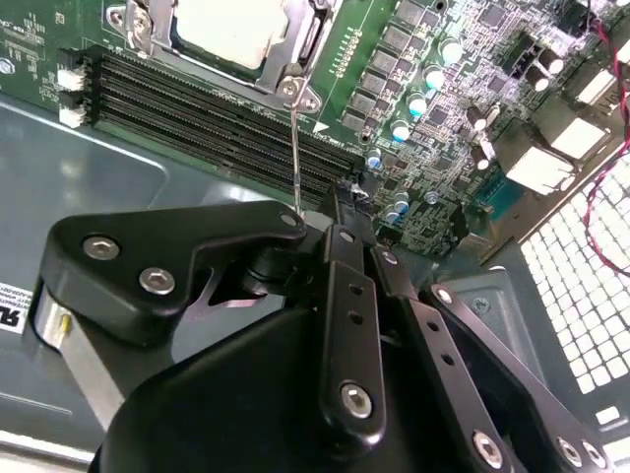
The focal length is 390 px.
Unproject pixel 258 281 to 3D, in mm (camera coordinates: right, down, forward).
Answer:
(-15, 13, 107)

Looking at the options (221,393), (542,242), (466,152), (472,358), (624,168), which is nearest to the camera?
(221,393)

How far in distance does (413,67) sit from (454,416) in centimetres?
15.2

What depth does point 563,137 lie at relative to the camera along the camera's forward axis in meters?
0.159

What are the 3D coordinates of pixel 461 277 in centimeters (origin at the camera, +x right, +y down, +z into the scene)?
(7.3, 2.1, 19.3)

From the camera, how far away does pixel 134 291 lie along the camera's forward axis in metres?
0.067

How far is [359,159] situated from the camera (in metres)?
0.203

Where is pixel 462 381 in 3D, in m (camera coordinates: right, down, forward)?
(0.030, 0.029, 0.078)

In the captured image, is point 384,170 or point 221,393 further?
point 384,170

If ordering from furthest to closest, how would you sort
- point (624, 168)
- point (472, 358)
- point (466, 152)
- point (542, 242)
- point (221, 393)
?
1. point (466, 152)
2. point (542, 242)
3. point (624, 168)
4. point (472, 358)
5. point (221, 393)

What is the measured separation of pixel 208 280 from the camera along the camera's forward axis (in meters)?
0.095

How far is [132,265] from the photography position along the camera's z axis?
71mm

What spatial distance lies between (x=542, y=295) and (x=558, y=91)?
91 mm

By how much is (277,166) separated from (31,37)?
0.129 m

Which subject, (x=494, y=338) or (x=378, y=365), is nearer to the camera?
(x=378, y=365)

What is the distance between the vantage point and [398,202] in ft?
0.698

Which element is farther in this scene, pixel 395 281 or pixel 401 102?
pixel 401 102

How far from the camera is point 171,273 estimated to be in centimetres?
7.4

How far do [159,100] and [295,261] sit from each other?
134 mm

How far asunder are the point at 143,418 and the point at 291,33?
0.157 meters

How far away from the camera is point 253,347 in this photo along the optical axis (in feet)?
0.237

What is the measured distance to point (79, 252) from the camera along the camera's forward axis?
68mm
